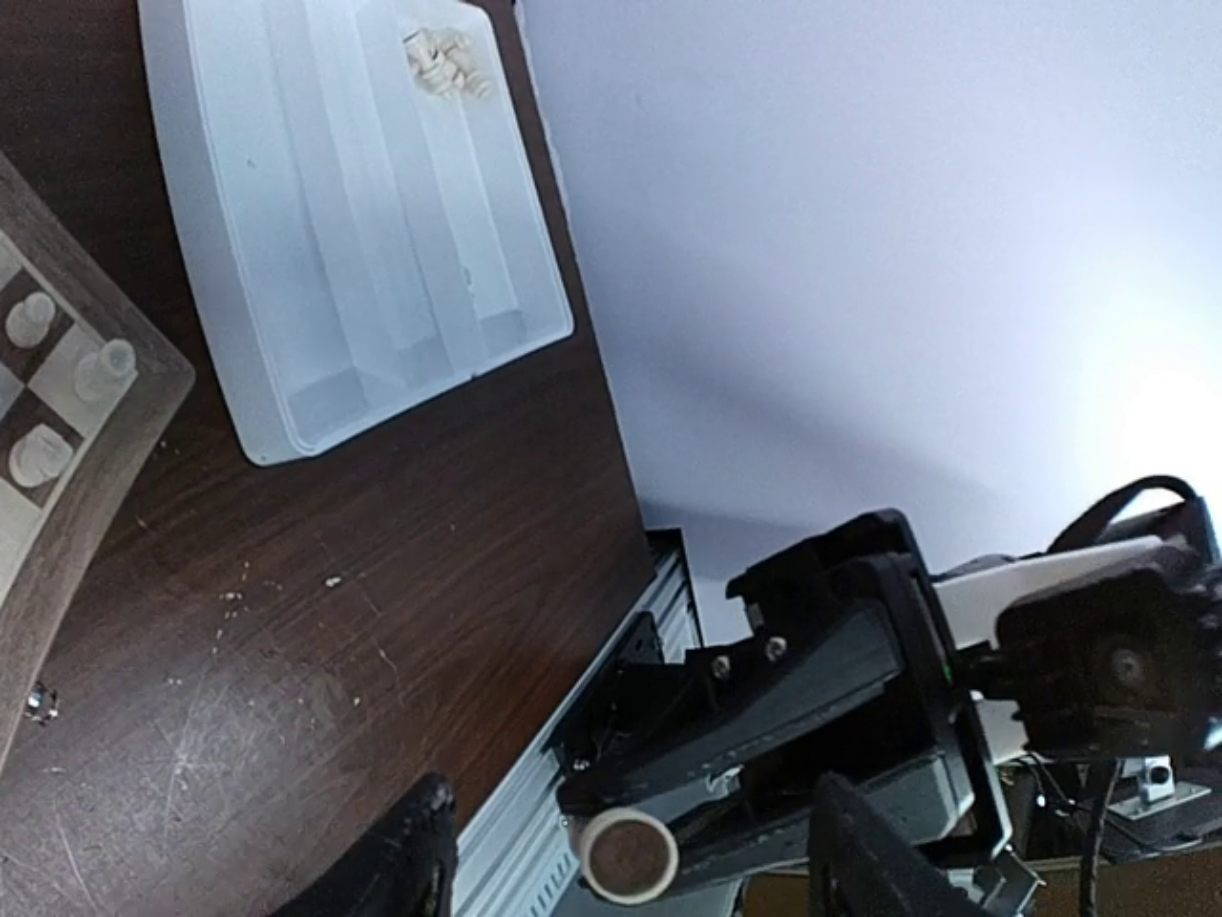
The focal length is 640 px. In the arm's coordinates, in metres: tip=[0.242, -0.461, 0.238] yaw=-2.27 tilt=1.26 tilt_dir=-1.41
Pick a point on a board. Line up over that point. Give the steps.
Board: at (96, 383)
Where the gripper would land: (119, 704)
Offset right in the picture ≈ -0.047 m
Offset up in the picture ≈ 0.110 m
Picture right, in the arm's axes = (cos(yaw), sin(yaw)) = (cos(-2.27), sin(-2.27)) = (-0.644, -0.765)
Picture up, in the arm's axes = (-sin(yaw), cos(yaw)) = (0.765, -0.644)
Move = offset right × picture right + offset up × picture up = -0.047 × (-0.644, -0.765) + 0.110 × (0.765, -0.644) = (0.114, -0.035) m
Goal = tip + move = (0.242, -0.461) + (0.114, -0.035) = (0.356, -0.496) m
Distance to move = √(0.114² + (-0.035)²) = 0.119 m
Lined up to begin with (within 0.02 m)? 0.119 ≥ 0.02, so no
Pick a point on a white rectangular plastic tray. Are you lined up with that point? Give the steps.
White rectangular plastic tray: at (358, 214)
Where the gripper would land: (119, 704)
Offset right in the picture ≈ 0.058 m
Offset up in the picture ≈ 0.276 m
Picture right, in the arm's axes = (cos(yaw), sin(yaw)) = (cos(-2.27), sin(-2.27)) = (-0.644, -0.765)
Picture up, in the arm's axes = (-sin(yaw), cos(yaw)) = (0.765, -0.644)
Move = offset right × picture right + offset up × picture up = 0.058 × (-0.644, -0.765) + 0.276 × (0.765, -0.644) = (0.174, -0.222) m
Goal = tip + move = (0.242, -0.461) + (0.174, -0.222) = (0.416, -0.683) m
Distance to move = √(0.174² + (-0.222)²) = 0.282 m
Lined up (within 0.02 m)? 0.282 ≥ 0.02, so no
